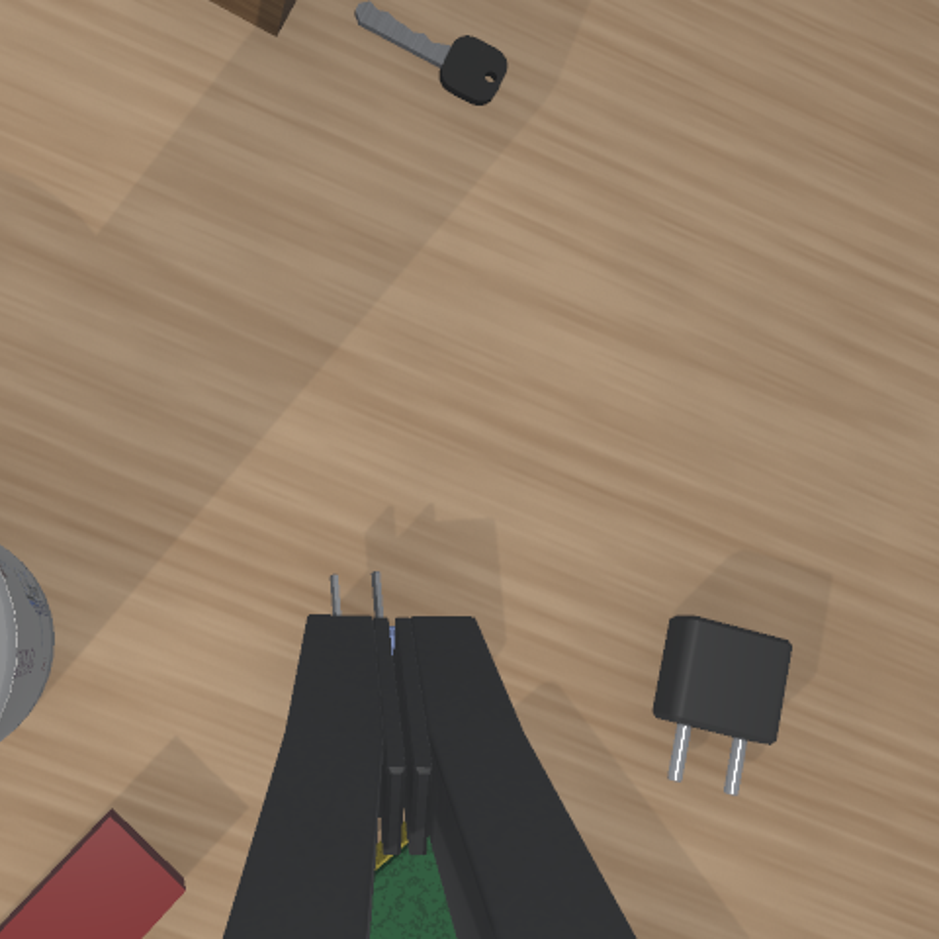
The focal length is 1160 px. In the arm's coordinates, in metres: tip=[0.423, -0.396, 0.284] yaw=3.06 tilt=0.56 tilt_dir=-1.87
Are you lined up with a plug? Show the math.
Plug: pixel (720, 687)
Going straight down, the gripper lands at: (236, 641)
Error right in the image ≈ 0.147 m
Error up in the image ≈ -0.012 m
Image right, in the arm's axes = (cos(yaw), sin(yaw)) = (cos(3.06), sin(3.06)) = (-0.997, 0.082)
Image up, in the arm's axes = (-sin(yaw), cos(yaw)) = (-0.082, -0.997)
Move = error right × image right + error up × image up = 0.147 × (-0.997, 0.082) + (-0.012) × (-0.082, -0.997) = (-0.146, 0.024) m
Goal = tip + move = (0.423, -0.396) + (-0.146, 0.024) = (0.277, -0.372) m
Length of the move = √((-0.146)² + 0.024²) = 0.148 m
Lined up (within 0.02 m)? 0.148 ≥ 0.02, so no
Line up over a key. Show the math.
Key: pixel (452, 59)
Going straight down, the gripper lands at: (236, 641)
Error right in the image ≈ 0.066 m
Error up in the image ≈ 0.193 m
Image right, in the arm's axes = (cos(yaw), sin(yaw)) = (cos(3.06), sin(3.06)) = (-0.997, 0.082)
Image up, in the arm's axes = (-sin(yaw), cos(yaw)) = (-0.082, -0.997)
Move = error right × image right + error up × image up = 0.066 × (-0.997, 0.082) + 0.193 × (-0.082, -0.997) = (-0.082, -0.187) m
Goal = tip + move = (0.423, -0.396) + (-0.082, -0.187) = (0.341, -0.583) m
Length of the move = √((-0.082)² + (-0.187)²) = 0.204 m
Already lined up (within 0.02 m)? 0.204 ≥ 0.02, so no
